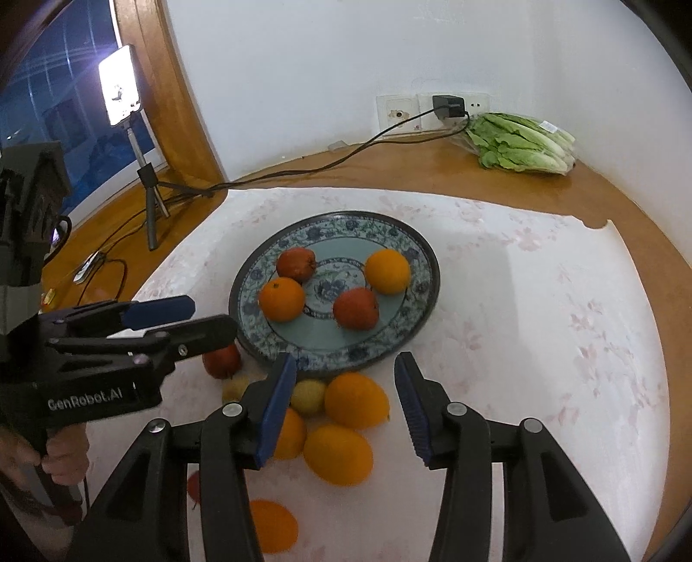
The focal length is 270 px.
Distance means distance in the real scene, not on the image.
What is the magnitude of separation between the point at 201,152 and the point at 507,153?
0.55 m

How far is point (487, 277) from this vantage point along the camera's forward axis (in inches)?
8.09

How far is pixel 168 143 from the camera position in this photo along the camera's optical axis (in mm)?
372

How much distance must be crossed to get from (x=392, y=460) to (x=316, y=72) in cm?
55.4

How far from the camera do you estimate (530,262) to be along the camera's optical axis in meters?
0.20

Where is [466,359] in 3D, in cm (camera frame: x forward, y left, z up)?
(16.6, -8.3, -4.7)

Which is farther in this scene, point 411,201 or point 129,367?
point 411,201

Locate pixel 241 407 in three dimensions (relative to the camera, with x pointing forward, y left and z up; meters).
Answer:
(0.077, 0.034, -0.038)

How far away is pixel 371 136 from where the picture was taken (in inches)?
18.73

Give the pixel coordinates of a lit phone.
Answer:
[121, 85]

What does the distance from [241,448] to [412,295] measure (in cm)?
16.4

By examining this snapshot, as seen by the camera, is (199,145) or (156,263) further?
(199,145)

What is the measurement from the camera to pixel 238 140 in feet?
1.40

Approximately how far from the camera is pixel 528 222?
0.24m

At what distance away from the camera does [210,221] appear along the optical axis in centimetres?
36.3

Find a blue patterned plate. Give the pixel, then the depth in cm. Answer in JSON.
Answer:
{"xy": [414, 241], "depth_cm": 22.6}

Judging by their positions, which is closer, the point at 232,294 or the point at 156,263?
the point at 232,294

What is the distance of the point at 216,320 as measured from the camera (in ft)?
0.42

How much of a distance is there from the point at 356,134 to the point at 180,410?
53.1 cm
